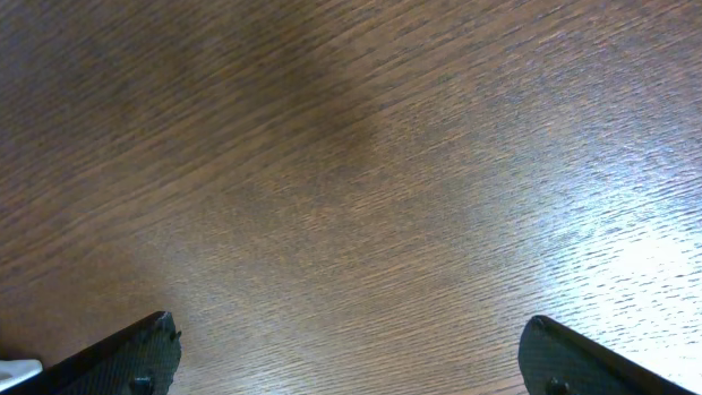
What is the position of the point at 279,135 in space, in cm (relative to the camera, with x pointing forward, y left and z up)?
(15.6, 3.0, 2.6)

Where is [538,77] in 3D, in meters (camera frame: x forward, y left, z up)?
(0.135, -0.069, 0.044)

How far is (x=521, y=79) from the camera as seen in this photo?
0.136 metres

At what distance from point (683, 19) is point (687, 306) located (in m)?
0.116

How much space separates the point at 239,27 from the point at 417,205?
4.00 inches

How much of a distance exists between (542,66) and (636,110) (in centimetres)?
3.8

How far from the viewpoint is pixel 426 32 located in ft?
0.445

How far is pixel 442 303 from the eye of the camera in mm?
171

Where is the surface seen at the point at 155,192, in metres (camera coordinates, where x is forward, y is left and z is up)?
(0.173, 0.093, 0.002)

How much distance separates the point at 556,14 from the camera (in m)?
0.128

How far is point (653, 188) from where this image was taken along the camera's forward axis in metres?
0.143

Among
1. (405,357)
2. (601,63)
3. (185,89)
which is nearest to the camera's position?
(601,63)

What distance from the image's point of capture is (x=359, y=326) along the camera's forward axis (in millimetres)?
181

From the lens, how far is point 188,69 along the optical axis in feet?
0.497

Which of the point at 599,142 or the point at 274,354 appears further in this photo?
the point at 274,354

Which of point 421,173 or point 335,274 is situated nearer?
point 421,173

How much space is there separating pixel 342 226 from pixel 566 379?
10.5 cm

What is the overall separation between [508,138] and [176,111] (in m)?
0.139

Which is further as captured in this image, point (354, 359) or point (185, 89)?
point (354, 359)

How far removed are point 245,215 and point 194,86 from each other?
0.197 ft

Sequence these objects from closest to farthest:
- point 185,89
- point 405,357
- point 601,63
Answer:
point 601,63 → point 185,89 → point 405,357

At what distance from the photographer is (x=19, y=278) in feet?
0.662

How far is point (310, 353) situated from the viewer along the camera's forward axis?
0.191 meters
